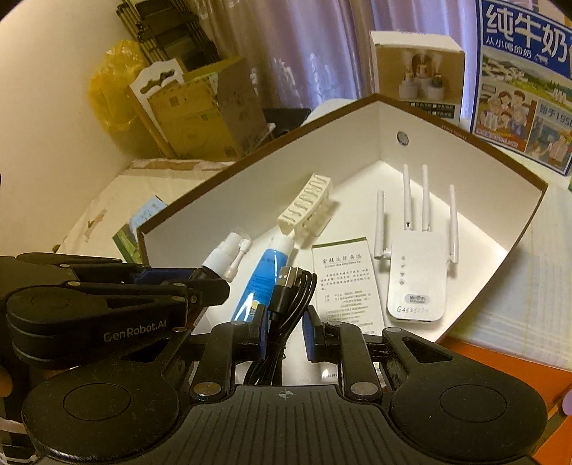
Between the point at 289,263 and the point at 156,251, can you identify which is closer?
the point at 156,251

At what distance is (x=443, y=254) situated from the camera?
0.222m

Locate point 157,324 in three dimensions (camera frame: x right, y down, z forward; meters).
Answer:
(-0.057, 0.034, 0.104)

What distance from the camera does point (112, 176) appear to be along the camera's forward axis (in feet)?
4.074

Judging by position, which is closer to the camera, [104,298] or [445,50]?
[104,298]

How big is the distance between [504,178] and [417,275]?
0.144 meters

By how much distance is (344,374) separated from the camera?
2.52 inches

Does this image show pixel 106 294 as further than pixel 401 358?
Yes

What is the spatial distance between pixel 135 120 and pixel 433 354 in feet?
4.712

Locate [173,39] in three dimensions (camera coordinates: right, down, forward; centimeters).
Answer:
(-67.8, -124.0, 112.7)

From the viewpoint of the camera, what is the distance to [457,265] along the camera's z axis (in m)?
0.258

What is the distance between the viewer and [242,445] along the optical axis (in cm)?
4.0

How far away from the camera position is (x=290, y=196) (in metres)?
0.336

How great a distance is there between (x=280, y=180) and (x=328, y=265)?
0.120m

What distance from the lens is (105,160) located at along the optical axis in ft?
3.837

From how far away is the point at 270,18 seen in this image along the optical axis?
1048mm

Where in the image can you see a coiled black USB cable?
(290, 293)

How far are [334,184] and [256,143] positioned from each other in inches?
34.35
